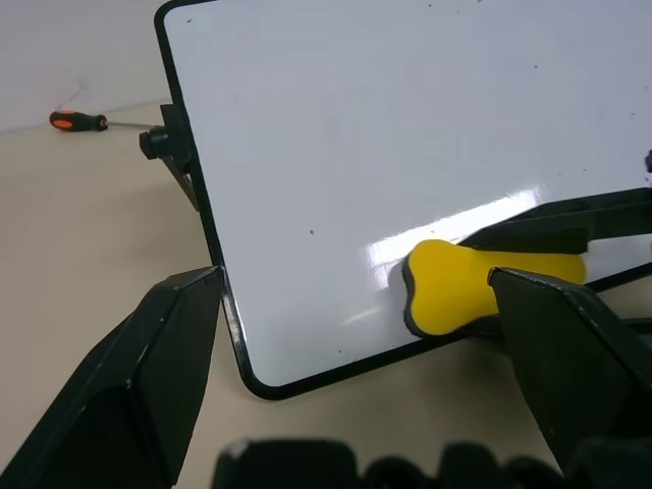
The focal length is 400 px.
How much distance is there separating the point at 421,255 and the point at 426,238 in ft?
0.079

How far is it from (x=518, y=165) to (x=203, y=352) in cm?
18.4

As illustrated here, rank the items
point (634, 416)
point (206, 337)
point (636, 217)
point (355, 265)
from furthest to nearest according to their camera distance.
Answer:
point (355, 265) > point (636, 217) > point (206, 337) > point (634, 416)

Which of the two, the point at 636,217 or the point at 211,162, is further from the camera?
the point at 211,162

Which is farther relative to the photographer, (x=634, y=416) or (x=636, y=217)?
(x=636, y=217)

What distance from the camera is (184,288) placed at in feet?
0.261

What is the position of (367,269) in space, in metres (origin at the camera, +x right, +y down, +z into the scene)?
(0.019, 0.010, 0.184)

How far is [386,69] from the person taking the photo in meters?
0.216

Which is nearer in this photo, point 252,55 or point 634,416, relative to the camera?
point 634,416

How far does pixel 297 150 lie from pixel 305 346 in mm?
95

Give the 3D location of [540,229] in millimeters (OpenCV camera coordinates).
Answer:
(82, -7, 154)

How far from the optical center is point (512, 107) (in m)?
0.216

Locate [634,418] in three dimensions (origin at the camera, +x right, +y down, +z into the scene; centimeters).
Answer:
(4.8, 2.6, 6.2)

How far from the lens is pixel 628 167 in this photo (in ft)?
0.692

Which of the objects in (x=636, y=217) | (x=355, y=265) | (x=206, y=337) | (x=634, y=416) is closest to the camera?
(x=634, y=416)

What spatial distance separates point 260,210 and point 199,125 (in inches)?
2.18

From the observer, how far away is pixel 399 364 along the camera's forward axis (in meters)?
0.186

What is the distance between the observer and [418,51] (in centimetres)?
22.1

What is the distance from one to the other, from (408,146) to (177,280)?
0.151 meters

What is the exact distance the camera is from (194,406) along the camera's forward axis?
8.1 cm

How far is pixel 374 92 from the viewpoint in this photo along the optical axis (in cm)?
21.2

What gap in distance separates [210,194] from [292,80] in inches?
2.96

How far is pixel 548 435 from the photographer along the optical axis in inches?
3.12
